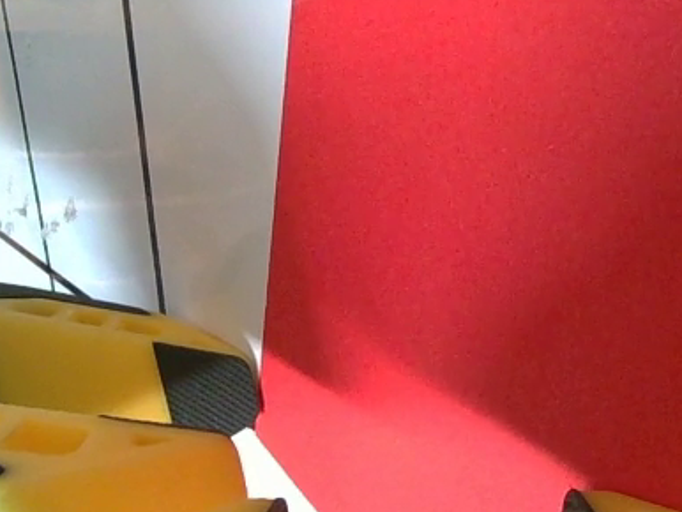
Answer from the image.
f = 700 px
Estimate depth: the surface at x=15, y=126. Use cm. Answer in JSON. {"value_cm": 26.6}
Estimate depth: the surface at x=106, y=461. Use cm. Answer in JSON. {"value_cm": 10.0}
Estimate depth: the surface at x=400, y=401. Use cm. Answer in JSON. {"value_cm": 11.8}
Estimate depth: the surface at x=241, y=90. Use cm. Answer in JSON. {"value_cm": 13.7}
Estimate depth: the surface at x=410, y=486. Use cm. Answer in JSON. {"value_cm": 12.0}
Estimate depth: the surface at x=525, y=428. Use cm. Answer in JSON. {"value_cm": 9.6}
